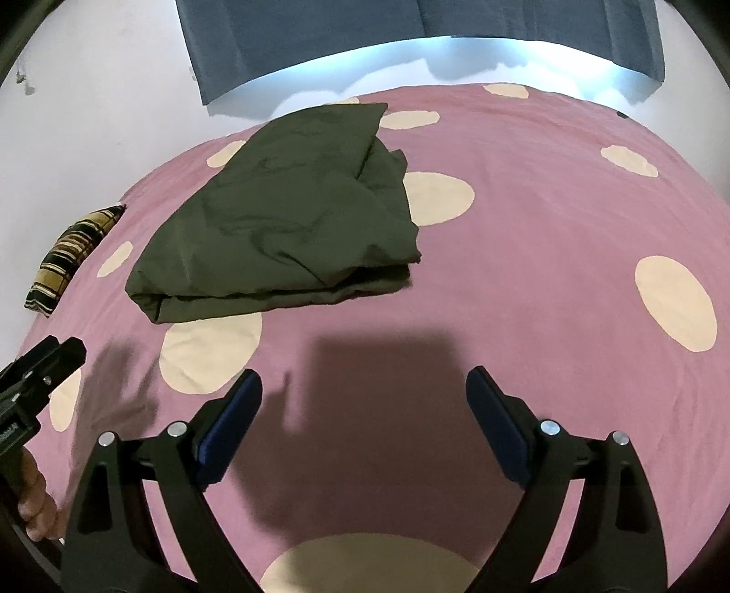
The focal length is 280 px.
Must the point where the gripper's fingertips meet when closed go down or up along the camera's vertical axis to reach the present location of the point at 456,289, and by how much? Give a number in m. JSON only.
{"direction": "up", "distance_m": 0.045}

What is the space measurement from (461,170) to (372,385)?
0.719ft

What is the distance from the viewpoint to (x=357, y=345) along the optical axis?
0.16 metres

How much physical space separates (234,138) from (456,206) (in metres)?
0.51

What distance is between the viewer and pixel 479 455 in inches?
4.30

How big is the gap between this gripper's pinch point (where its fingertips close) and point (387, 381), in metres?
0.02

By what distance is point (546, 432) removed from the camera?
2.52 inches

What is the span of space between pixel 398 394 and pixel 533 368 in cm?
7.3

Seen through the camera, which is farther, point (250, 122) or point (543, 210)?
point (250, 122)

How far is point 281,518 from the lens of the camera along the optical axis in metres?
0.10

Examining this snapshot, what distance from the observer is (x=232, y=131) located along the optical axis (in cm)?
72.4

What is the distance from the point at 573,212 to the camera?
7.11 inches

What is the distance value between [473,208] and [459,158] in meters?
0.08

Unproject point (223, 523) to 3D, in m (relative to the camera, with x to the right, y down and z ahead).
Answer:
(-0.076, 0.120, 0.103)

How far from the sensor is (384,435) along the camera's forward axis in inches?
4.96

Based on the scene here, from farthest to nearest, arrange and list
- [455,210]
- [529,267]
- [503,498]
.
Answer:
1. [455,210]
2. [529,267]
3. [503,498]

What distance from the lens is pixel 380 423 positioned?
5.13 inches

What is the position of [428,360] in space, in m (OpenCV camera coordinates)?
(0.035, 0.031, 0.146)

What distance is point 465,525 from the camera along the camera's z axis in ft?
0.29

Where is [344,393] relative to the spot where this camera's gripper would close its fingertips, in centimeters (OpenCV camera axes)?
(-1.0, 1.2, 1.5)

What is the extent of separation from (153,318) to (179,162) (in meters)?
0.61

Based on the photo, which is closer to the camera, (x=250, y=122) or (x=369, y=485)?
(x=369, y=485)

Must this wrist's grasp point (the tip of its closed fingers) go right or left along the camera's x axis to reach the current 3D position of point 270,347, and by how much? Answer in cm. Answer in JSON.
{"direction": "left", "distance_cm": 5.8}

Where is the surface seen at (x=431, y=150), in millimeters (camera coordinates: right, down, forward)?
(76, -168, 271)

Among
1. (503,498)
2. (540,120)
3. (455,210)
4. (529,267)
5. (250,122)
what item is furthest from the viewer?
(250,122)

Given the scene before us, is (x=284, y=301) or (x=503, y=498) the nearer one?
(x=503, y=498)

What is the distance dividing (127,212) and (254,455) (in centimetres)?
68.8
